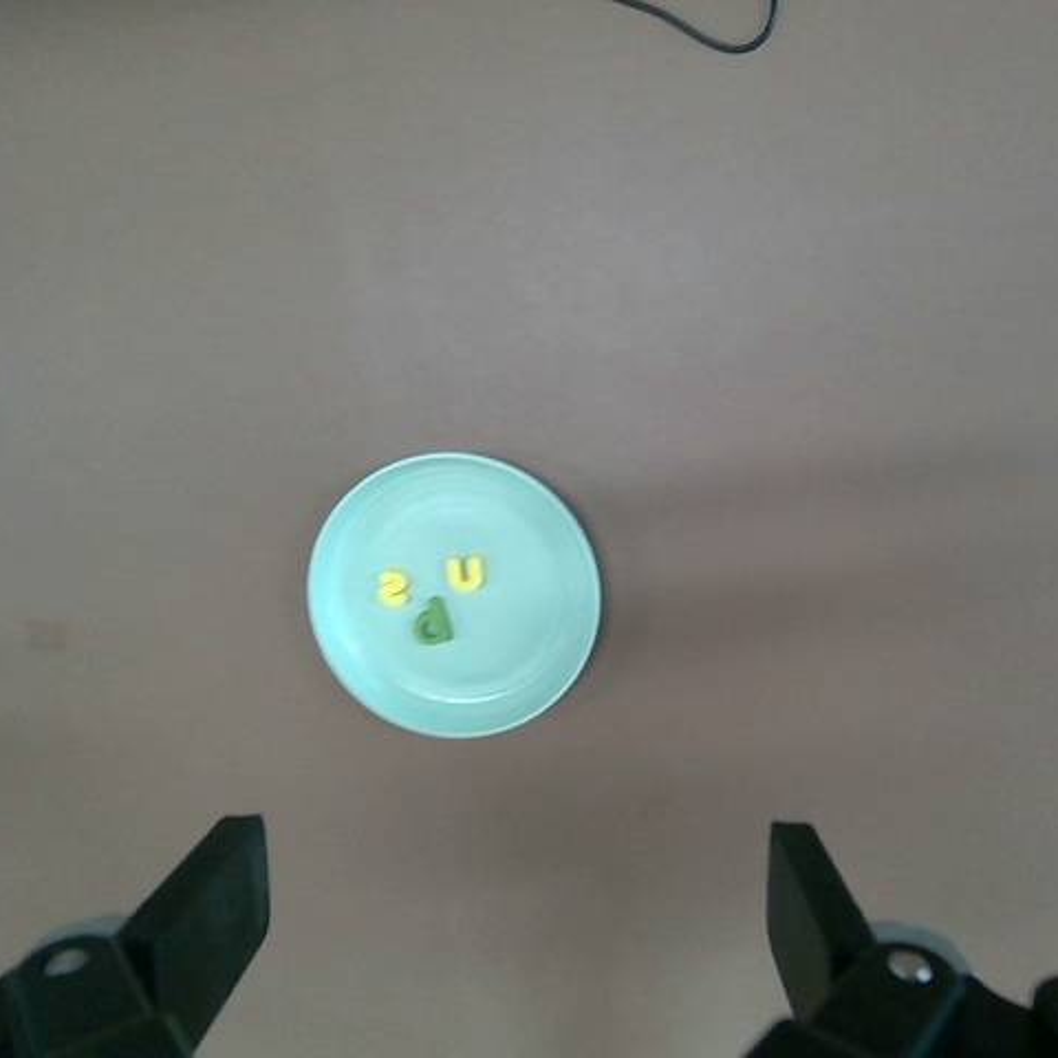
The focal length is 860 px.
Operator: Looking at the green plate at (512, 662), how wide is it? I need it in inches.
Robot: 8.0in
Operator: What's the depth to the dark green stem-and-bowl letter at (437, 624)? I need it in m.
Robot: 0.599m
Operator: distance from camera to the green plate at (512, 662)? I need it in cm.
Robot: 60.1cm
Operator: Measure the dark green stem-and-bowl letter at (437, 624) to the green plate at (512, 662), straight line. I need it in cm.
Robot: 5.9cm
